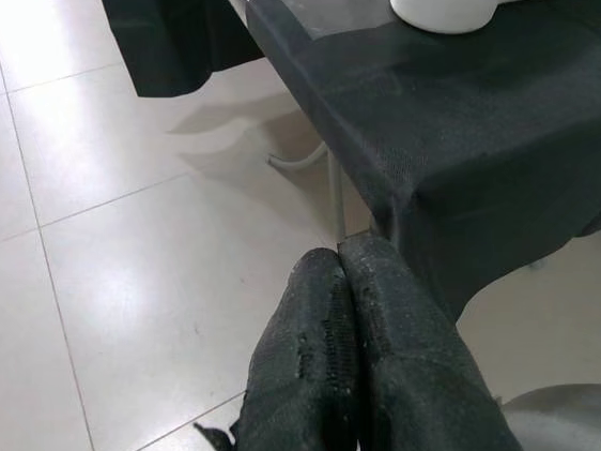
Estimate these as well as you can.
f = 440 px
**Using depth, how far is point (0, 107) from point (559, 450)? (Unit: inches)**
~55.5 inches

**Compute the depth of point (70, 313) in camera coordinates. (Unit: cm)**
~88.8 centimetres

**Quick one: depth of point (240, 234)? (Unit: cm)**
~99.0 centimetres

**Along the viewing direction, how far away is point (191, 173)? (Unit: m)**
~1.075 metres

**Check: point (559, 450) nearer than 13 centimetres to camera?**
no

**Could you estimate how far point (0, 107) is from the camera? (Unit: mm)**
~1185 millimetres

